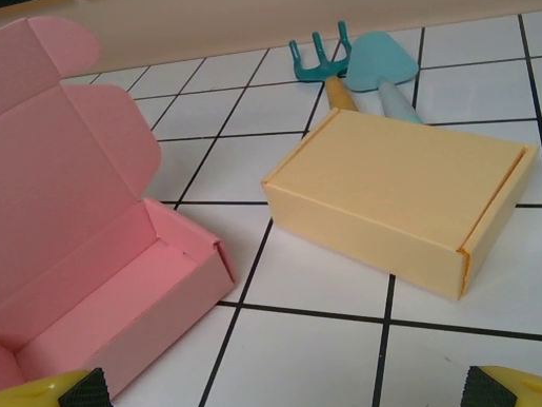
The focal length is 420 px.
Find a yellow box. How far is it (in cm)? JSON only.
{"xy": [415, 200], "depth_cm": 25.4}
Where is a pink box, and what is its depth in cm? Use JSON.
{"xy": [71, 272], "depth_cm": 30.7}
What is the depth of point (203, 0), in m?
0.576
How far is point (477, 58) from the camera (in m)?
0.417
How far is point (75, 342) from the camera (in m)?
0.297
